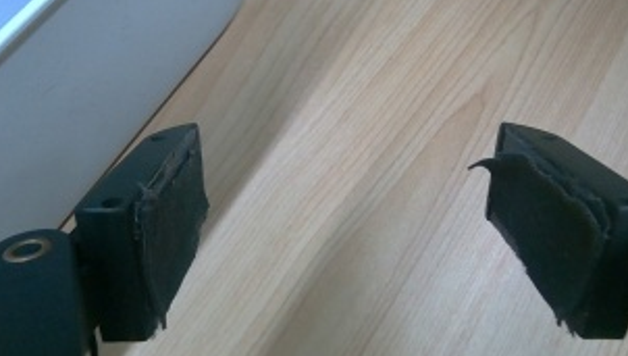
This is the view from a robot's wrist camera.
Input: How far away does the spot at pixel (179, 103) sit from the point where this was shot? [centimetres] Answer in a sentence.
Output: The camera sees the spot at pixel (179, 103) at a depth of 17.7 centimetres.
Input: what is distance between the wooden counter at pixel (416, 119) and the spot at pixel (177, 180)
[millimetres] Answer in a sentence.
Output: Taking depth into account, the wooden counter at pixel (416, 119) and the spot at pixel (177, 180) are 116 millimetres apart.
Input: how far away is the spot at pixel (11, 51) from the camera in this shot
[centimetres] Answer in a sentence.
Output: The camera is separated from the spot at pixel (11, 51) by 9.4 centimetres.
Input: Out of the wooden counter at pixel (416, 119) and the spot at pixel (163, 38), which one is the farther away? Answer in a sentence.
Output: In this photo, of the wooden counter at pixel (416, 119) and the spot at pixel (163, 38), the more distant one is the wooden counter at pixel (416, 119).
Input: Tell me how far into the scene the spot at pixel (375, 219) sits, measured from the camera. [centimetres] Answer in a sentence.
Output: The distance from the camera to the spot at pixel (375, 219) is 16.5 centimetres.
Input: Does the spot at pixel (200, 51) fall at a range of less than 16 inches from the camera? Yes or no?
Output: yes
